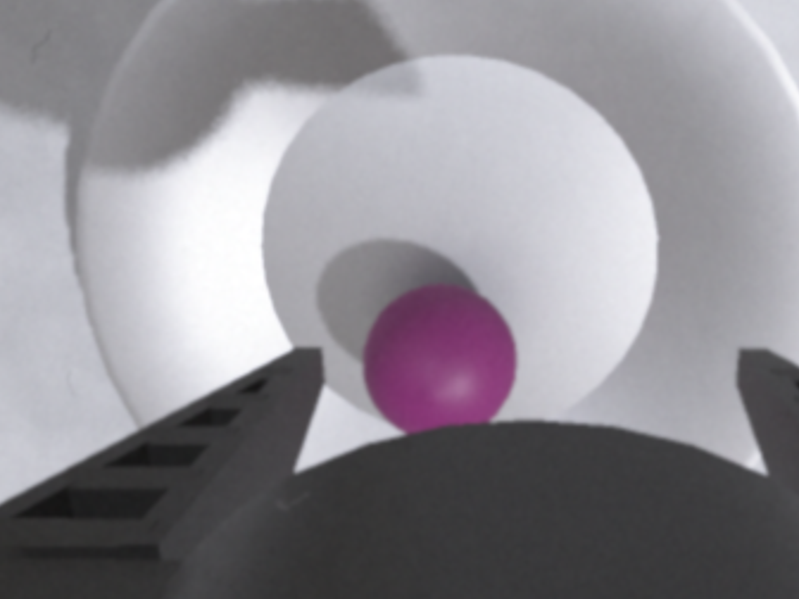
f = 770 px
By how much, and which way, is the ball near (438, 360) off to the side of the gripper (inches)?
Estimate: 0.8 inches left.

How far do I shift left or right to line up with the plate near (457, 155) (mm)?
That's 19 millimeters left.

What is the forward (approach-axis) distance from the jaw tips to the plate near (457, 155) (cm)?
10.0 centimeters forward.

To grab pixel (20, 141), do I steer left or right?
Left.

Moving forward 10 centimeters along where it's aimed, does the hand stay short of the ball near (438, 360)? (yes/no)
No

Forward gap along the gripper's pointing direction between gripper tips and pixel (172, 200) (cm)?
About 9.0 centimeters, forward only.

